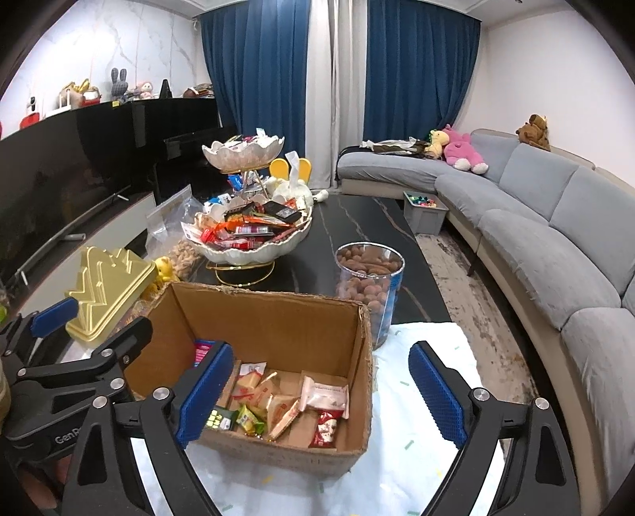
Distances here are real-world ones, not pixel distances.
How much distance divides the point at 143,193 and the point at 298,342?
5.660ft

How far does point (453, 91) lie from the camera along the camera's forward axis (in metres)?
1.75

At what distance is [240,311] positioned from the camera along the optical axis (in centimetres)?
26.6

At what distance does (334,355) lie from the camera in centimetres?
29.0

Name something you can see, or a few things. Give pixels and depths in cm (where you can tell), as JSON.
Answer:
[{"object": "open cardboard box", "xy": [270, 317], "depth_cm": 26.5}, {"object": "red-and-white bar", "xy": [327, 427], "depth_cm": 24.2}, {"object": "grey sofa", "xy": [556, 246]}, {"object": "two-tier shell bowl stand", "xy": [246, 234], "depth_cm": 44.5}]

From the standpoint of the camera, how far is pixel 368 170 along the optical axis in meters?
1.67

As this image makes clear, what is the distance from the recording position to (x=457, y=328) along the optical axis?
0.39m

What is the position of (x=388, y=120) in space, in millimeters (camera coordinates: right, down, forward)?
(702, -1591, 2116)

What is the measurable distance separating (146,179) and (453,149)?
2557mm

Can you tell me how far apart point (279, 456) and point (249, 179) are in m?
0.89

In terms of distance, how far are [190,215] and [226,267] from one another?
243 mm

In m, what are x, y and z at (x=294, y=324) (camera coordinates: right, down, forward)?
(-0.030, 0.057, 0.266)

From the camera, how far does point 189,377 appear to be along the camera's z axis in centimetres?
8.1

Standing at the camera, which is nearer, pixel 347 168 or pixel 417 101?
pixel 347 168

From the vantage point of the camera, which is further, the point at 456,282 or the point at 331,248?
the point at 456,282

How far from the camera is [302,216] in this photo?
19.32 inches

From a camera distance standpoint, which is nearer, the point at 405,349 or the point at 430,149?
the point at 405,349

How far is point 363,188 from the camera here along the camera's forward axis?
1.76 meters
